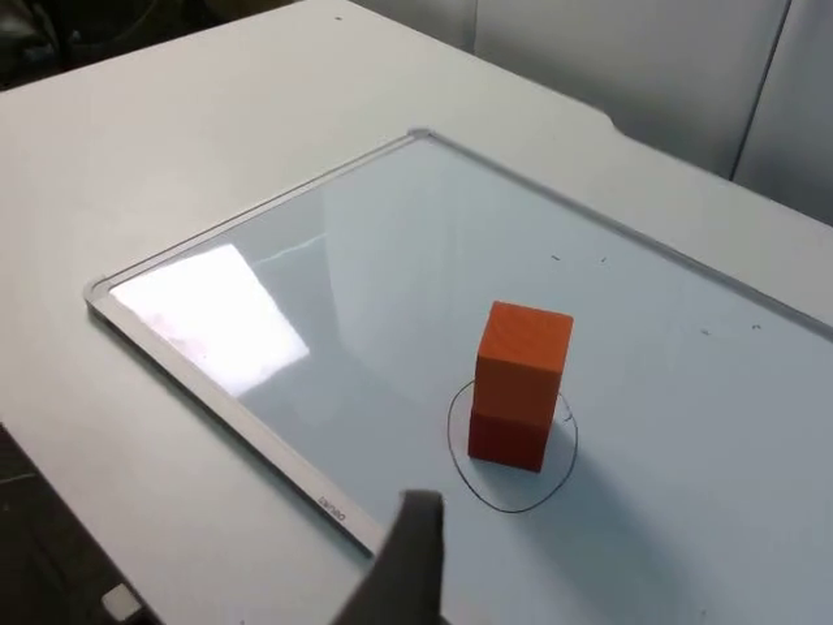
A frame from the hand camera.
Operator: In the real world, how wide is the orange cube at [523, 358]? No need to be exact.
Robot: about 48 mm
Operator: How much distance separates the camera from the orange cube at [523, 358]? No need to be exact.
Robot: about 448 mm
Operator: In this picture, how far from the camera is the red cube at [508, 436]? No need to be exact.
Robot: about 494 mm
